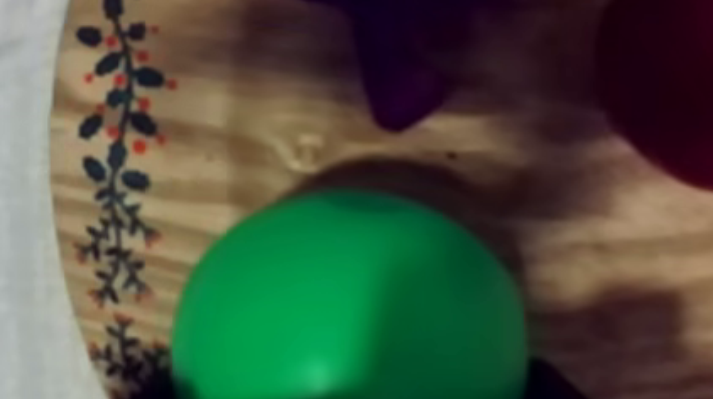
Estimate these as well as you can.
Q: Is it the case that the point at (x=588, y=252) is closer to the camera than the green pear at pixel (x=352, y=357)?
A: No
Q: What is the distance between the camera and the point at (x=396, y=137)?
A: 14 cm
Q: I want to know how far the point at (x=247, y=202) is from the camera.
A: 15 cm
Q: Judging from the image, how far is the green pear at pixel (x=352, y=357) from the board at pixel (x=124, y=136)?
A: 9 cm
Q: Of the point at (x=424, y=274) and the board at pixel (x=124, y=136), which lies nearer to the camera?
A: The point at (x=424, y=274)
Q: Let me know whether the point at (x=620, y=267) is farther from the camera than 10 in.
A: No
